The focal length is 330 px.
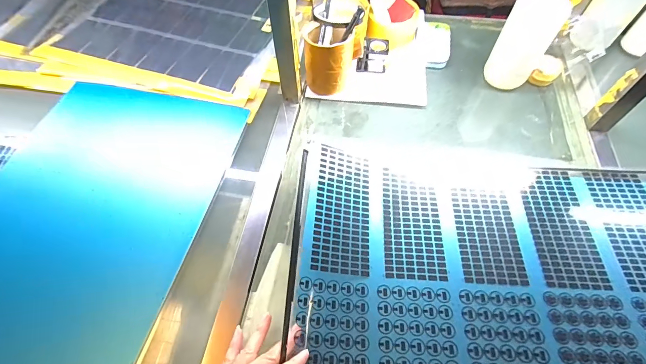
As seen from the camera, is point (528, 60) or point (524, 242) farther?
point (528, 60)

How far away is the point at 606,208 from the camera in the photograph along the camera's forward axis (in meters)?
0.48

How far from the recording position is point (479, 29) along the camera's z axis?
2.307 feet

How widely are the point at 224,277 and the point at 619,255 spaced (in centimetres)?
52.0

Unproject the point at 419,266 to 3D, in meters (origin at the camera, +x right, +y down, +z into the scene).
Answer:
(0.126, 0.110, 0.430)

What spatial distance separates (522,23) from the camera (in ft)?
1.74

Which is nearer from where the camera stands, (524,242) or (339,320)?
(339,320)

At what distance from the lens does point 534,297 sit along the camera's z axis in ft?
1.34

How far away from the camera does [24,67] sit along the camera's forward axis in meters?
0.64

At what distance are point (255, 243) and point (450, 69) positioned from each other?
494 mm

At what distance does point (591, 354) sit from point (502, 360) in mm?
101

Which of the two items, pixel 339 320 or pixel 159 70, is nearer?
pixel 339 320

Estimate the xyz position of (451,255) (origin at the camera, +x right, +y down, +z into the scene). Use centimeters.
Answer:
(16.8, 9.7, 43.5)

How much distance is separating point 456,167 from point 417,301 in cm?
21.8

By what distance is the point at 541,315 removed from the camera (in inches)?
15.64

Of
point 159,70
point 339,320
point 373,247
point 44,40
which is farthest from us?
point 44,40

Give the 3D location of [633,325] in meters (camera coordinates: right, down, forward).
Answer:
(0.364, 0.168, 0.393)

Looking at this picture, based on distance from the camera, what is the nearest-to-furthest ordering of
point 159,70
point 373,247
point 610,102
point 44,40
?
1. point 373,247
2. point 610,102
3. point 159,70
4. point 44,40

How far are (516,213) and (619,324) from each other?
163 millimetres

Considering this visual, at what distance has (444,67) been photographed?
2.084 ft

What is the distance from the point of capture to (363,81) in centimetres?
61.8

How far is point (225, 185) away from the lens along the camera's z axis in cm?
49.4

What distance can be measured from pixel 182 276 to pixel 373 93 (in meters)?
0.43
